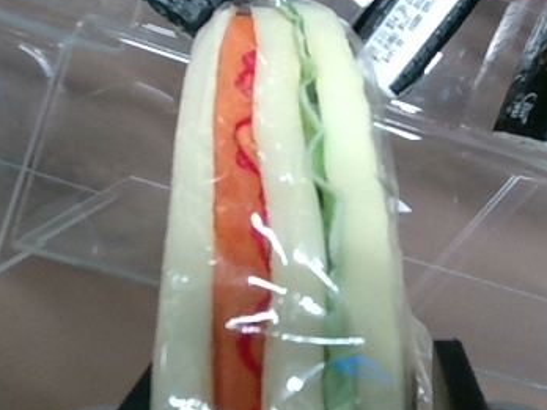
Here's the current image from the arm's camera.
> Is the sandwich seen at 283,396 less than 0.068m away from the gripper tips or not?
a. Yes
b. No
a
